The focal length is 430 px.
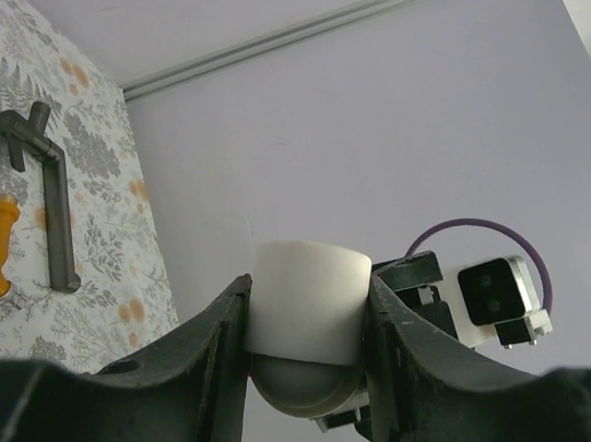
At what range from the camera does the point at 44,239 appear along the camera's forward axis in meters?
0.504

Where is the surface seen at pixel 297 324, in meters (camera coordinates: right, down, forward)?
(0.001, 0.029, 0.118)

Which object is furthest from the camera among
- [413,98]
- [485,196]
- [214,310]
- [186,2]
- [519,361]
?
[413,98]

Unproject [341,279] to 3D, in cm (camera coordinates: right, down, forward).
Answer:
(1.3, 1.7, 12.4)

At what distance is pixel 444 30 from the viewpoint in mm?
884

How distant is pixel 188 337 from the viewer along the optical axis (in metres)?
0.095

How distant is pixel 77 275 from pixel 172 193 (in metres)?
0.414

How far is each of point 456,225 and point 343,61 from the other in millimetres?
411

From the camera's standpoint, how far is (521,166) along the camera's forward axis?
813 mm

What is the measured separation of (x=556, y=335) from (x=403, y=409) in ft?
2.713

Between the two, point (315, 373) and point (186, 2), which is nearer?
point (315, 373)

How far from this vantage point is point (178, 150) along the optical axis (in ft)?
2.988

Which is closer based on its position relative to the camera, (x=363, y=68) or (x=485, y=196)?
(x=485, y=196)

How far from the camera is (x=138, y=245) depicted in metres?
0.736

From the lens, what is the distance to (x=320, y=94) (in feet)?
2.931

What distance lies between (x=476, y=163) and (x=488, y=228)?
0.432 ft

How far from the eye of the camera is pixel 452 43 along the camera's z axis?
876mm

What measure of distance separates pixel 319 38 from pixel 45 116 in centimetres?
58.4

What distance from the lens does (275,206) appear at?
34.04 inches

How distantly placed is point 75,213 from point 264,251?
21.11 inches

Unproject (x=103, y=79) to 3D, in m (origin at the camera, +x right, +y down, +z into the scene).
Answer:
(-0.359, -0.265, 0.818)

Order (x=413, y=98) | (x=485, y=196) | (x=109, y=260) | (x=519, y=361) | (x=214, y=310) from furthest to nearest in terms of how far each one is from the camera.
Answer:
(x=413, y=98)
(x=485, y=196)
(x=109, y=260)
(x=214, y=310)
(x=519, y=361)
